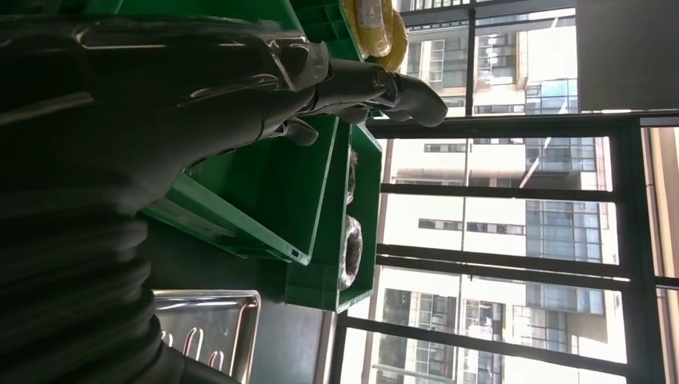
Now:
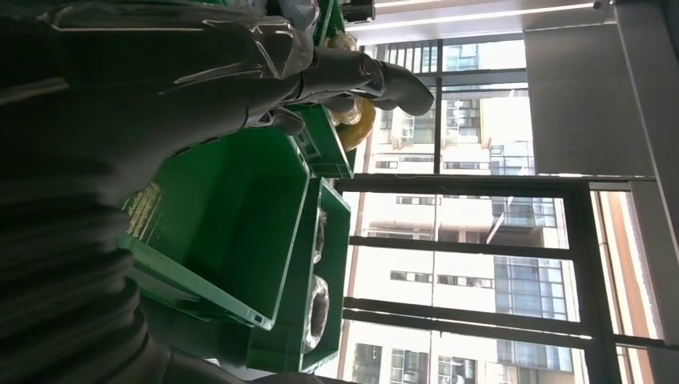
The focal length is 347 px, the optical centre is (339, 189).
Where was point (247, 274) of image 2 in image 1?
[282, 211]
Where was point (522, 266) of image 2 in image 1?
[556, 211]
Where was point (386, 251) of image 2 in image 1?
[415, 198]
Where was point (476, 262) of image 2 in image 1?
[507, 209]
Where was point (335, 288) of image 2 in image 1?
[368, 230]
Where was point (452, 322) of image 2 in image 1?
[482, 265]
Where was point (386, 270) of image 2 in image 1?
[414, 218]
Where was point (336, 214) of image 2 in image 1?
[367, 155]
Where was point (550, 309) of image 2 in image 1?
[583, 254]
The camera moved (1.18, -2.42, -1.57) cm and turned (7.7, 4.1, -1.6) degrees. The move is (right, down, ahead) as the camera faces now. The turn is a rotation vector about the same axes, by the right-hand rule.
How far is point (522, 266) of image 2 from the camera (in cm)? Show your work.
In image 1: (556, 211)
Lens distortion: small
Without the rotation = (556, 211) rotated by (-7.7, -4.1, 1.6) degrees = (525, 262)
Shift in y = 262 - 266 = -4 px, too small to triangulate
Depth ~ 158.6 cm
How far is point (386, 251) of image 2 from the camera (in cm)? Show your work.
In image 1: (415, 198)
Lens distortion: small
Without the rotation = (415, 198) rotated by (-7.7, -4.1, 1.6) degrees = (389, 246)
Shift in y = 246 - 251 = -5 px, too small to triangulate
Depth ~ 181.5 cm
